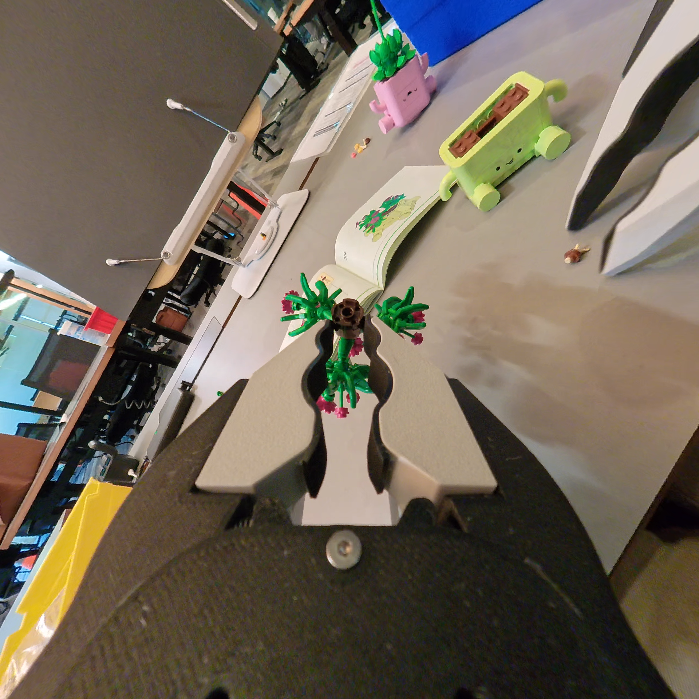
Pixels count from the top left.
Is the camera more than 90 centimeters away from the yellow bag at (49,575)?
No.

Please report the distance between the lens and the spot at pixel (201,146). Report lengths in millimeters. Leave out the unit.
412

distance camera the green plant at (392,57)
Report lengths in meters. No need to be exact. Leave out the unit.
0.31

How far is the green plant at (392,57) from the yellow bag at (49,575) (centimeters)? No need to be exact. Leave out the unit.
76

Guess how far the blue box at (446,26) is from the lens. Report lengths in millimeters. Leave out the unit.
327

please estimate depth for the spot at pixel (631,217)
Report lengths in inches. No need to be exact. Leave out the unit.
5

